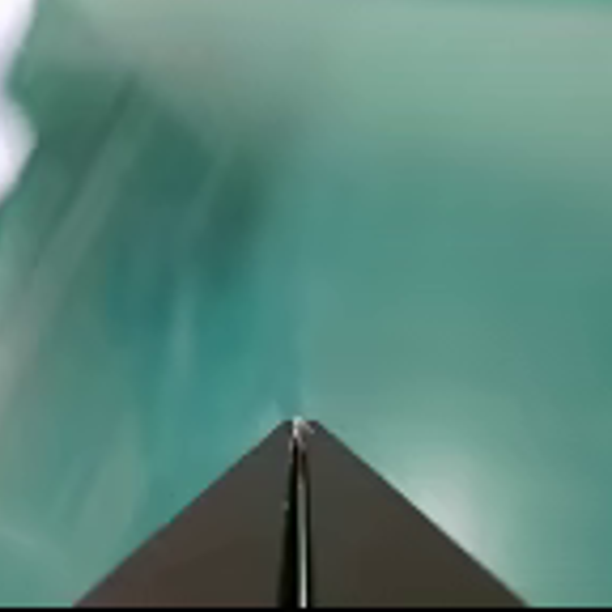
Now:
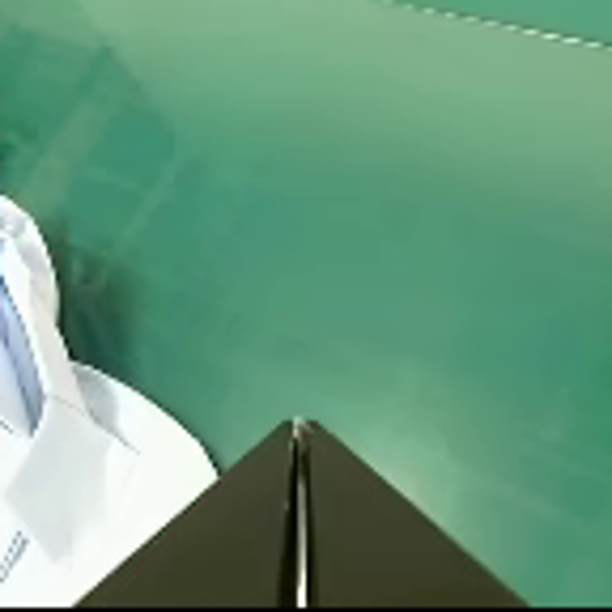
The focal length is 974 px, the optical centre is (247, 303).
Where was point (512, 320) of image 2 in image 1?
[531, 325]
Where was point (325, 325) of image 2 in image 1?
[334, 344]
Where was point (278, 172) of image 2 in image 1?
[276, 187]
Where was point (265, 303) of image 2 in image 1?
[271, 326]
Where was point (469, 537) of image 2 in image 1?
[501, 564]
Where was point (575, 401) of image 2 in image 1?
[606, 408]
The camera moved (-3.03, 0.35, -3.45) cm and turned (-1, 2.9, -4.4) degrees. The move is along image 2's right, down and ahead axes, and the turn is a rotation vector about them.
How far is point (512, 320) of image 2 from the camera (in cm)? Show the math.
In image 1: (531, 325)
Lens distortion: small
With the camera's turn undone = (531, 325) rotated by (1, -2.9, 4.4) degrees = (476, 327)
Disparity in x = 476 − 512 = -36 px
Pixels from centre = 476 − 247 = 229 px
Depth = (focal length × move right − pixels from centre × move ahead) / disparity = (974 × (-3.03) − 229 × (-3.45)) / (-36) = (-2951.22 − (-790.05)) / (-36) = -2161.17 / (-36) = 60.0 cm
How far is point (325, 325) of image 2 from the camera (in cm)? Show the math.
In image 1: (334, 344)
Lens distortion: small
With the camera's turn undone = (334, 344) rotated by (1, -2.9, 4.4) degrees = (282, 332)
Disparity in x = 282 − 325 = -43 px
Pixels from centre = 282 − 247 = 35 px
Depth = (focal length × move right − pixels from centre × move ahead) / disparity = (974 × (-3.03) − 35 × (-3.45)) / (-43) = (-2951.22 − (-120.75)) / (-43) = -2830.47 / (-43) = 65.8 cm
